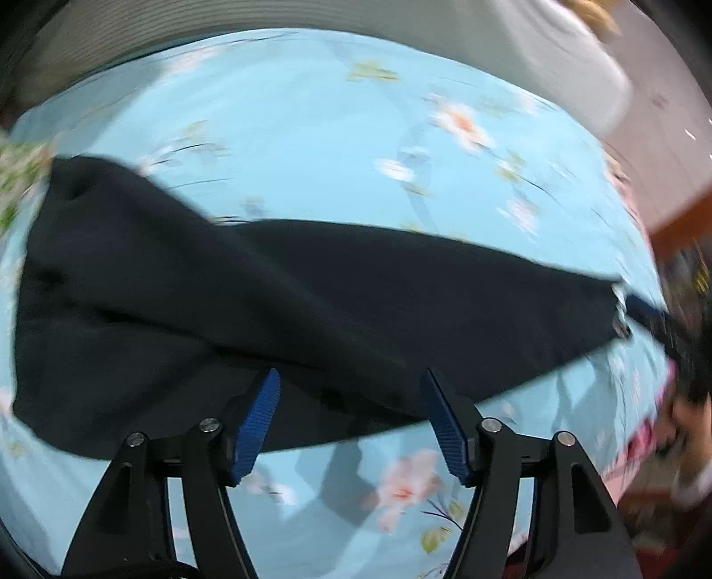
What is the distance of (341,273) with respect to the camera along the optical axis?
0.185 meters

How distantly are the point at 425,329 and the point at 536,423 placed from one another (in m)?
0.155

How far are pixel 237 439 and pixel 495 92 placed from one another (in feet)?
1.849

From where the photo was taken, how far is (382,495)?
6.00 inches

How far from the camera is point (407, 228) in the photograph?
0.721 feet

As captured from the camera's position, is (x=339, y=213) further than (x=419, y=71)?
No

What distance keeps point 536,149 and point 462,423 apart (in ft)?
1.557

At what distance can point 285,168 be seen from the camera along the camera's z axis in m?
0.209

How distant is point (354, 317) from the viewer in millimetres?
183

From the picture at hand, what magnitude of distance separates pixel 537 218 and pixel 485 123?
156mm

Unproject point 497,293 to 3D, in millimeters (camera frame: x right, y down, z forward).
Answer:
(133, -4, 224)

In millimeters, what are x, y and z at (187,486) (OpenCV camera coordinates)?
(-40, 46, 46)

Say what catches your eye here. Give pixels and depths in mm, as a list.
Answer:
- light blue flowered bedsheet (311,133): 223 mm

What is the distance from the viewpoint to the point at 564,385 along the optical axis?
0.217 m

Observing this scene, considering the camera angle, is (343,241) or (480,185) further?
(480,185)

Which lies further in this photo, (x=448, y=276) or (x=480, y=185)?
(x=480, y=185)

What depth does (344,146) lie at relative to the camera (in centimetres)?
22.7

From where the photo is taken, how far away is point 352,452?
160mm
